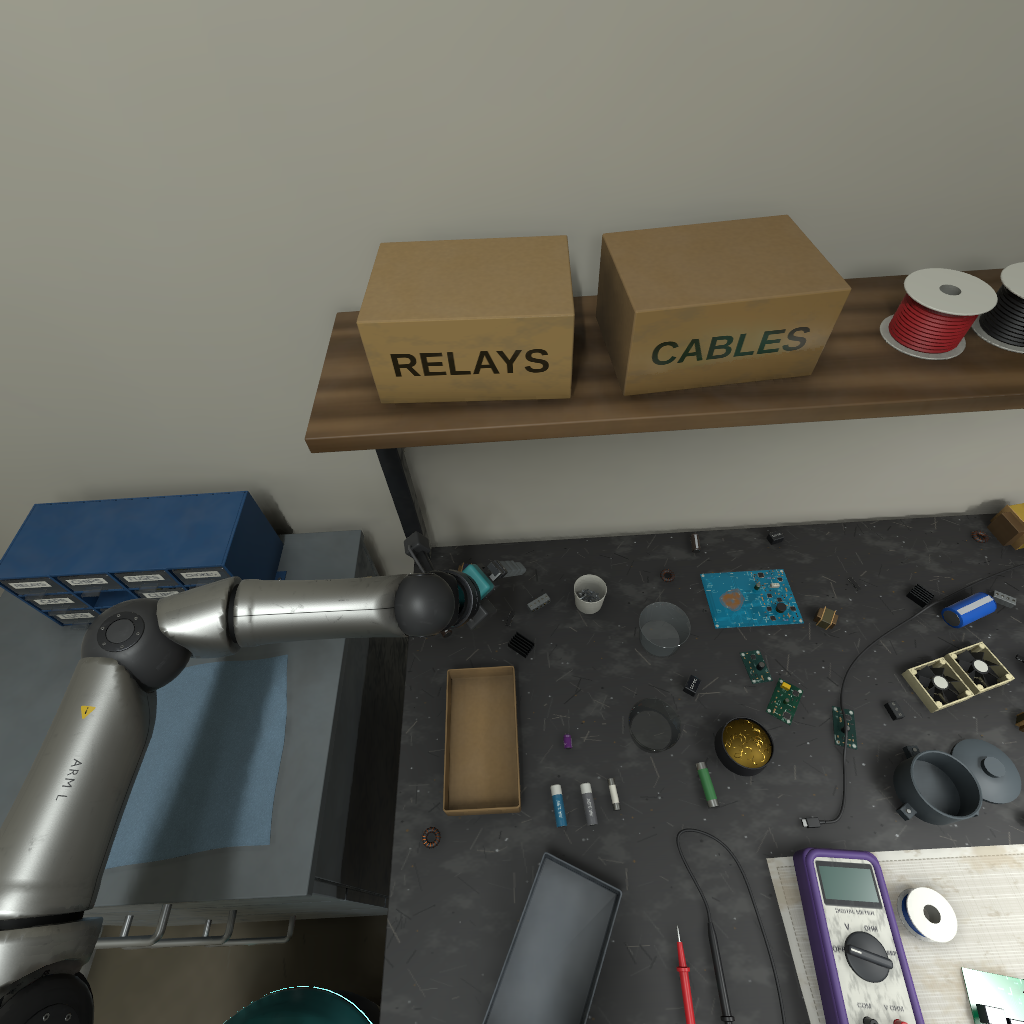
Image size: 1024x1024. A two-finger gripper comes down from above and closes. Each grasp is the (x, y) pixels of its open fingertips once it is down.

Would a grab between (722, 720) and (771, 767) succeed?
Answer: Yes

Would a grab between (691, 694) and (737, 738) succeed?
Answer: No

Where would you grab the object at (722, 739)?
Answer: [[717, 721], [769, 775]]

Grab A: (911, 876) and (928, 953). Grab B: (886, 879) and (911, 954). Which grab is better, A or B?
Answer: A

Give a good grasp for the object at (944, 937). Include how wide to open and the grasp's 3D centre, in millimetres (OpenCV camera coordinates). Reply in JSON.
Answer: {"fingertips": [[908, 878], [938, 953]], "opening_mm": 71, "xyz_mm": [481, 471, 658]}

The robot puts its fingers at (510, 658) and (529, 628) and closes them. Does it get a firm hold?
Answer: Yes

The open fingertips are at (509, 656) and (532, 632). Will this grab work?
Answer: Yes

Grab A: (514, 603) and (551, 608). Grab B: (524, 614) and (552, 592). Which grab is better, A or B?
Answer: B

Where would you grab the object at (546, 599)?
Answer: [[525, 613], [551, 593]]

